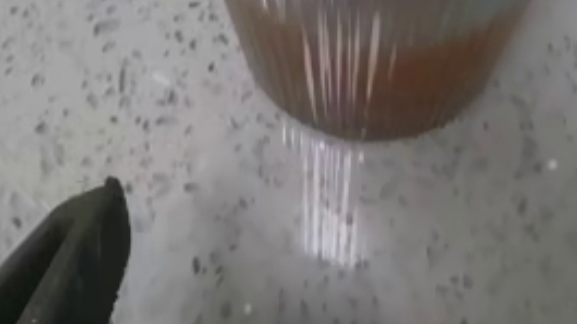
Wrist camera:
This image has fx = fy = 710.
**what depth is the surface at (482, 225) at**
Roughly 18.0cm.

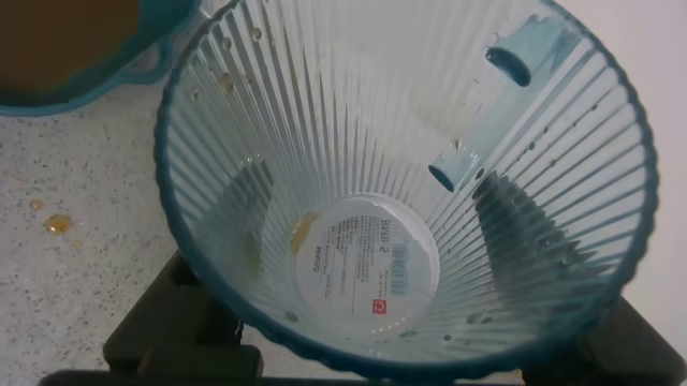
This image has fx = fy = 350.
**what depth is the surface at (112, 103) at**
Roughly 30.7cm.

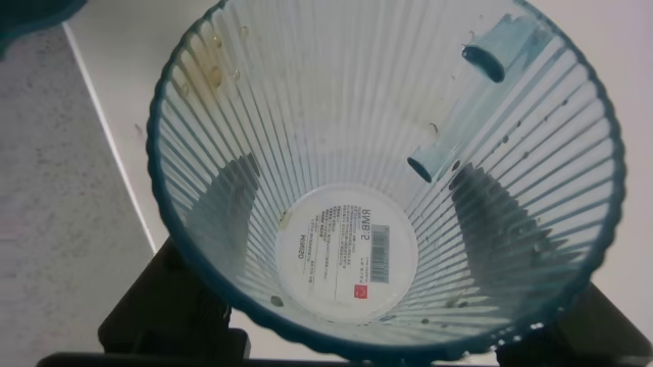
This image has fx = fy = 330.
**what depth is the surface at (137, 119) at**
Roughly 32.0cm.

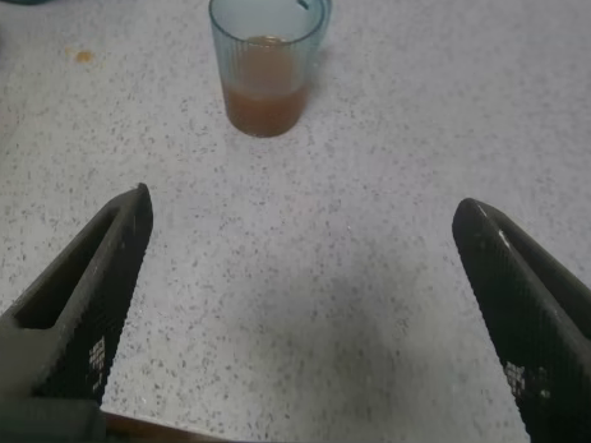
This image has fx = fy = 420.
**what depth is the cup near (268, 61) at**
Roughly 29.7cm.

